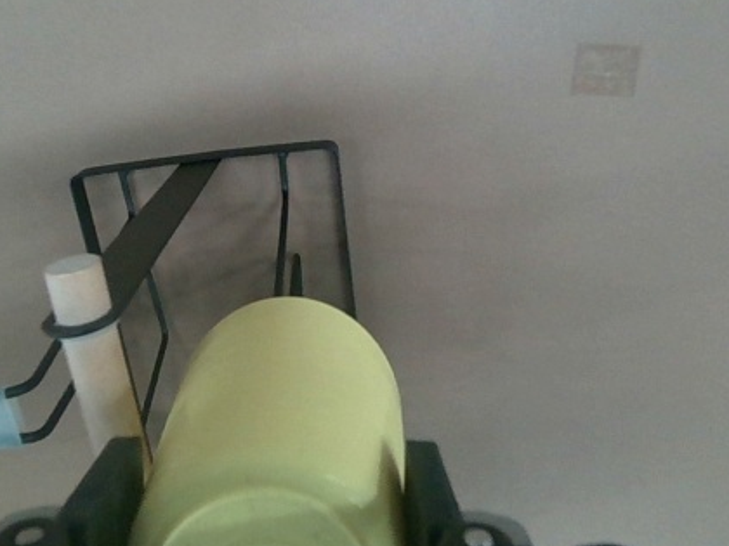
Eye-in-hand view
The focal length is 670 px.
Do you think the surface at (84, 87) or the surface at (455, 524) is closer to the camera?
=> Looks like the surface at (455, 524).
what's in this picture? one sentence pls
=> A gripper's dark fingers are around a yellow-green cup, with a black wire rack holding a white rod behind it on a plain greyish surface.
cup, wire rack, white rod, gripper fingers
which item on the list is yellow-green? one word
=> Cup
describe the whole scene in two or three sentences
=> A yellow-green cup, bottom toward the camera, sits between two dark gripper fingers at the bottom of the frame. Behind it is a black wire rack with a white rod through a loop on its left side. The background is a plain greyish surface with a faint square mark near the top right.
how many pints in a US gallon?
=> 8 pints
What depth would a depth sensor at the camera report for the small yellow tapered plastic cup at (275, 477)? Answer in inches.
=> I'd estimate 4.9 inches.
